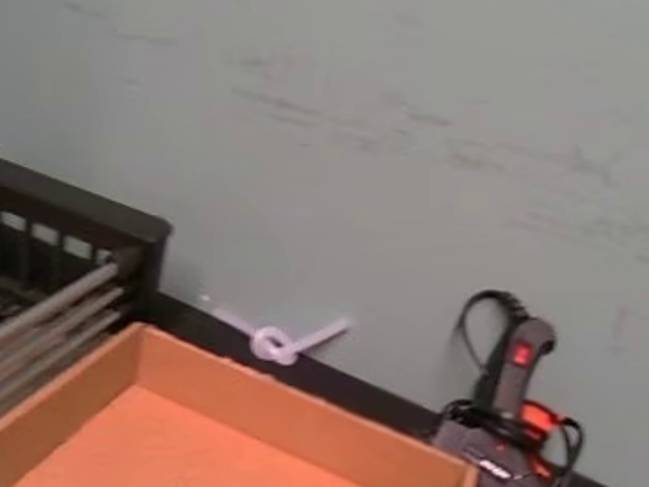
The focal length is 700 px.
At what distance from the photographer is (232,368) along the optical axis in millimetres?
378

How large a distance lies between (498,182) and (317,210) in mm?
114

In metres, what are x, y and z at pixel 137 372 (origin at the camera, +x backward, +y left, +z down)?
(-0.399, 0.108, 0.075)

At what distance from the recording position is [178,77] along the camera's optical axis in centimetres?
46.1

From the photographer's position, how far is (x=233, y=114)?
45.2 centimetres

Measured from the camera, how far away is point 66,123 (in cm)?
50.9

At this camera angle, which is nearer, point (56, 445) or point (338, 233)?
point (56, 445)

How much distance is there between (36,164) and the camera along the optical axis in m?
0.531

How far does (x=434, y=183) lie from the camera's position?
410 millimetres

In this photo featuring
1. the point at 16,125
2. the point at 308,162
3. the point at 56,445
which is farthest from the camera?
the point at 16,125

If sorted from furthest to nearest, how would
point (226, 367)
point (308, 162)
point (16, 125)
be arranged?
point (16, 125)
point (308, 162)
point (226, 367)

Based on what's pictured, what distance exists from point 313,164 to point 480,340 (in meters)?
0.149

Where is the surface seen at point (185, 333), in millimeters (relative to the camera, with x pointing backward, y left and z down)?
(-471, 94, 61)

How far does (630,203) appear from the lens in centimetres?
37.0

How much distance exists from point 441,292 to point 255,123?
15.7cm

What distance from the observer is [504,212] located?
39.8 cm

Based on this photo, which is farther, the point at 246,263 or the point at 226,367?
the point at 246,263

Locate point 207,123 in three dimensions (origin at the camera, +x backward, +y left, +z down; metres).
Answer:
(-0.462, 0.076, -0.077)

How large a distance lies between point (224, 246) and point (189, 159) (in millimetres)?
63

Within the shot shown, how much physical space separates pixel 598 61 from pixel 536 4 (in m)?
0.042

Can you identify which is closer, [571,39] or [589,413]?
[571,39]

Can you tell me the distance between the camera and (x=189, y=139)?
0.471m

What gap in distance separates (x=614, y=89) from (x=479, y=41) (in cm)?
7.3
